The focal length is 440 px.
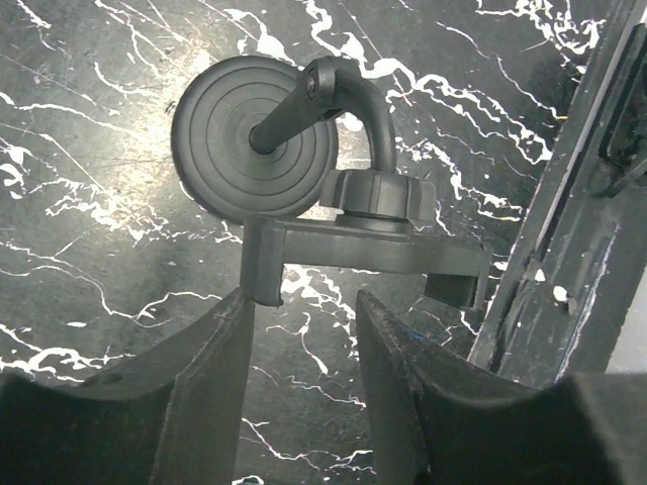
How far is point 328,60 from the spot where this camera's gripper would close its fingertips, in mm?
85

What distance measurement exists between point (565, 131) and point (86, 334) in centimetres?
41.6

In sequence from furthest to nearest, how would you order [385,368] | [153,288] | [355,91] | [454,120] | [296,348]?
[454,120], [296,348], [153,288], [355,91], [385,368]

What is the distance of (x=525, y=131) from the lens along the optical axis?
0.378m

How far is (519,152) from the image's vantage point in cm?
37.7

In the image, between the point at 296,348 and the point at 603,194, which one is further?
the point at 603,194

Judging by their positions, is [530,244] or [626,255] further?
[626,255]

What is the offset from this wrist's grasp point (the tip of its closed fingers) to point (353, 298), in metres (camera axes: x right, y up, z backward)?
(0.029, -0.023, -0.183)

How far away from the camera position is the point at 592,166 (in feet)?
1.340

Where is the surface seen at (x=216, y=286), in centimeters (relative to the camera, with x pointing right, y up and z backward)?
(-7.3, -3.0, -29.7)

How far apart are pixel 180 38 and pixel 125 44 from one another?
34 millimetres

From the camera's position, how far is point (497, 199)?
0.373 m

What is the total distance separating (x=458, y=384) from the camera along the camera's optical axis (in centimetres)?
7.1

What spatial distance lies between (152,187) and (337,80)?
0.564 ft

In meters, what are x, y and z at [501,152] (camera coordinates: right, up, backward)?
(0.149, 0.075, -0.371)

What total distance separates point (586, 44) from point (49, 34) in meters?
0.425

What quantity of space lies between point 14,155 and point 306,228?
23.0cm

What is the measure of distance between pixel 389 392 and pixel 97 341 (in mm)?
250

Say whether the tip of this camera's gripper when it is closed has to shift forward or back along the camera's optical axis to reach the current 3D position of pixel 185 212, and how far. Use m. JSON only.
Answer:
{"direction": "forward", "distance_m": 0.138}

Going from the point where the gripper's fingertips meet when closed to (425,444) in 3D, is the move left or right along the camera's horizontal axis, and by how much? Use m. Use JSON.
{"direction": "right", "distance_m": 0.021}

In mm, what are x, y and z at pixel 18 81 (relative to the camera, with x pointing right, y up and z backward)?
(-179, 95, -250)

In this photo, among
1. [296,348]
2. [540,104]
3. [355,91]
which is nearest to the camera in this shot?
[355,91]

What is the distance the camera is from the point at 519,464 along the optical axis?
4.0 cm

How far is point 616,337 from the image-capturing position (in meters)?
0.431

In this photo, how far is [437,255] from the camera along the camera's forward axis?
0.418ft

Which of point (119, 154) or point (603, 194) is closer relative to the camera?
point (119, 154)

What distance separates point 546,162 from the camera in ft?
1.274
